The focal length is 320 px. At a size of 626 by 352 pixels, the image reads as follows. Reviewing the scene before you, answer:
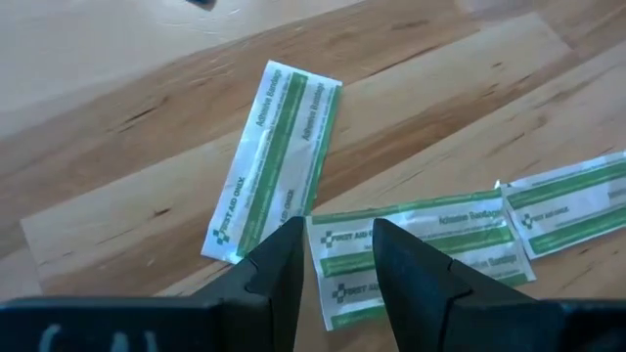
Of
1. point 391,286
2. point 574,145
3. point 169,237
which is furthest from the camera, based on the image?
point 574,145

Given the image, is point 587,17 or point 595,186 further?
point 587,17

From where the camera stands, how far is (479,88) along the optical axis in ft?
0.536

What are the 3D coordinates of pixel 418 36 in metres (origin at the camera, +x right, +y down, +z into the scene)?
(0.055, -0.077, 0.169)

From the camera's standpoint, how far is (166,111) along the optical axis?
0.431ft

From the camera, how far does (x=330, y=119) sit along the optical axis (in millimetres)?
142

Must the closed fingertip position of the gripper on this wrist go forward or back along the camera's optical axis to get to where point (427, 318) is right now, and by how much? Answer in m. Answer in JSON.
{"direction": "back", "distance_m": 0.042}

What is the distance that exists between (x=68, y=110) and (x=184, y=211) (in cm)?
6.4

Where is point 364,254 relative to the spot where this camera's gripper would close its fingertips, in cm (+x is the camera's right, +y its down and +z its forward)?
(0.9, 1.0, 1.4)

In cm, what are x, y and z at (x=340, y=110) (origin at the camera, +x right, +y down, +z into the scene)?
(1.2, -3.1, 14.5)

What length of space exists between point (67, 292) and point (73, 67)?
0.299 feet

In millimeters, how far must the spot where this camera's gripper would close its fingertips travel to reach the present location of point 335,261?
17

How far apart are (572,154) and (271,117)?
0.496 ft

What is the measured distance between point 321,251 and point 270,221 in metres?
0.023

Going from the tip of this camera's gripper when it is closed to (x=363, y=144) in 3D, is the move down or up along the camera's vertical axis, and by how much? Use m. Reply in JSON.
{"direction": "up", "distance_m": 0.035}

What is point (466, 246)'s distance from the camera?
0.131m

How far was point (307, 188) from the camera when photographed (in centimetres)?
12.9

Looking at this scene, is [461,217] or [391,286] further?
[461,217]

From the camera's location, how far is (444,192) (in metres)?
0.139

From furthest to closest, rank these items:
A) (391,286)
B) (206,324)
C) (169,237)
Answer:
(169,237) → (391,286) → (206,324)

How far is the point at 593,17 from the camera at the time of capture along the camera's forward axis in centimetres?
20.0

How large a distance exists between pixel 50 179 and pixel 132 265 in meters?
0.045

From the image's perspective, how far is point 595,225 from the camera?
145 mm

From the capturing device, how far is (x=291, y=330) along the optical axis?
8.0cm

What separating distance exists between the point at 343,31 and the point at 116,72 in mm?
108

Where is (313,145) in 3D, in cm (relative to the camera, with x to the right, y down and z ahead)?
(-0.1, -1.5, 13.7)

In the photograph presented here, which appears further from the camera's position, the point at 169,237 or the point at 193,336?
the point at 169,237
